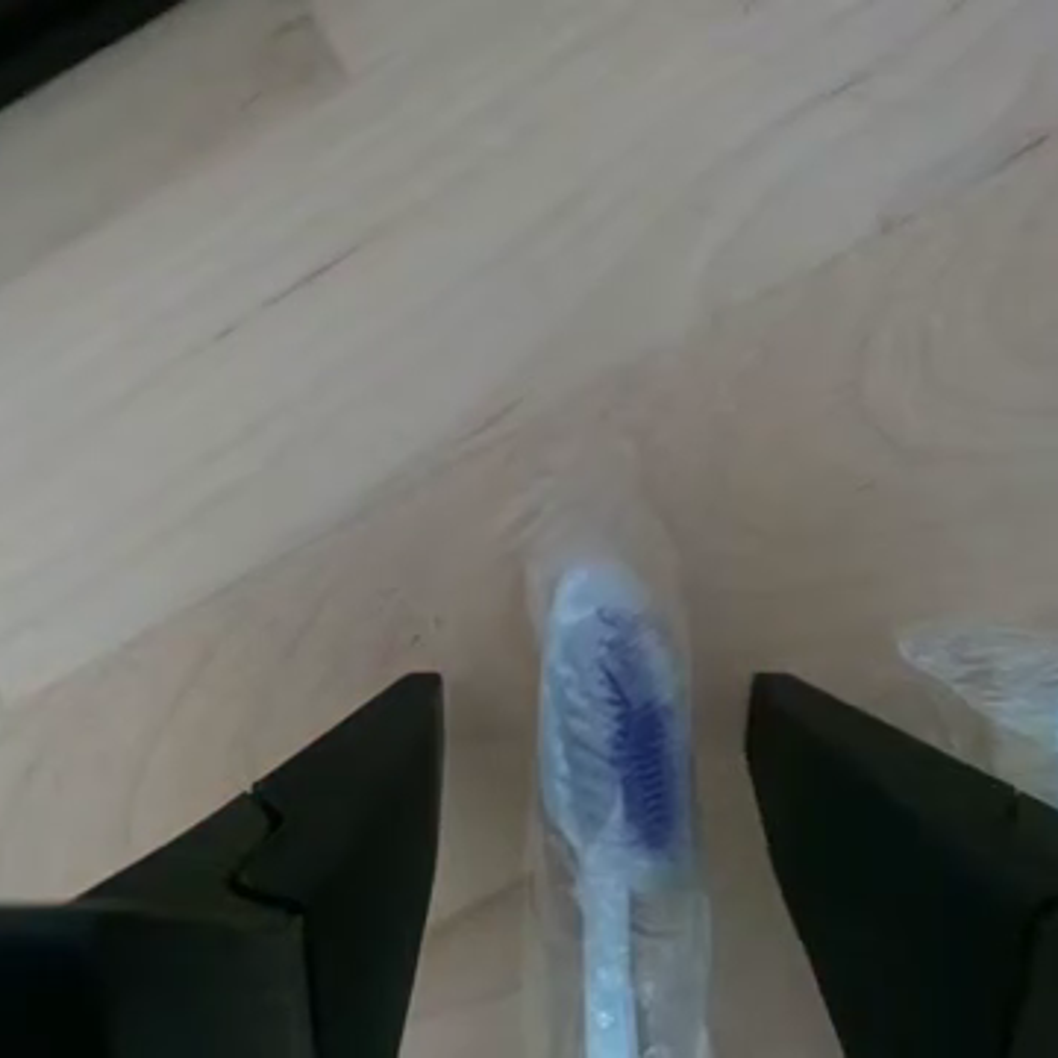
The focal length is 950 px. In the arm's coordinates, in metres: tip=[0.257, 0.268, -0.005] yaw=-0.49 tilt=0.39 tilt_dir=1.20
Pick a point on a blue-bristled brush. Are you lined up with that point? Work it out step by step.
Blue-bristled brush: pixel (621, 771)
Spot straight below the gripper: (592, 703)
Error right in the image ~ 0.002 m
Error up in the image ~ -0.007 m
Image right, in the arm's axes = (cos(yaw), sin(yaw)) = (cos(-0.49), sin(-0.49)) = (0.882, -0.471)
Image up, in the arm's axes = (-sin(yaw), cos(yaw)) = (0.471, 0.882)
Move = error right * image right + error up * image up = 0.002 * (0.882, -0.471) + (-0.007) * (0.471, 0.882) = (-0.002, -0.007) m
Goal = tip + move = (0.257, 0.268) + (-0.002, -0.007) = (0.255, 0.261) m
Length of the move = sqrt((-0.002)**2 + (-0.007)**2) = 0.007 m
Lined up (within 0.02 m)? 0.007 < 0.02, so yes
